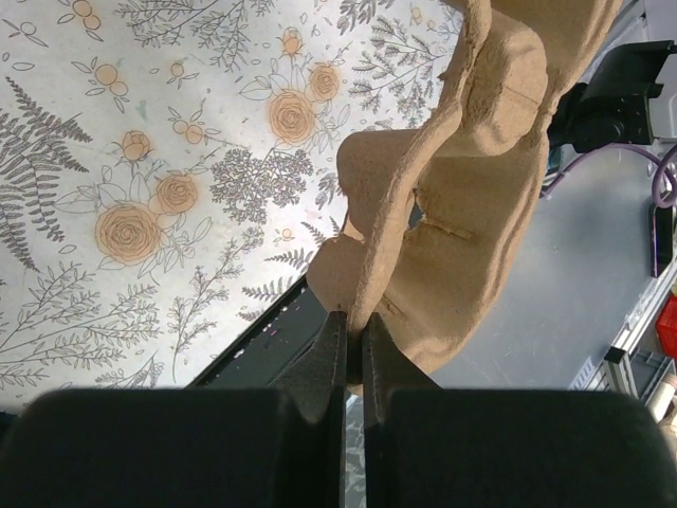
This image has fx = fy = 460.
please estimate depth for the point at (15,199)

10.8 in

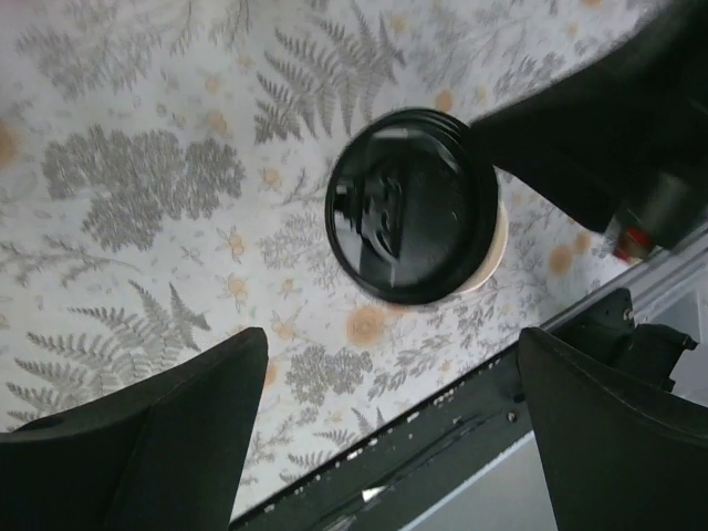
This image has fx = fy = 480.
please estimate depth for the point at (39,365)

14.1 in

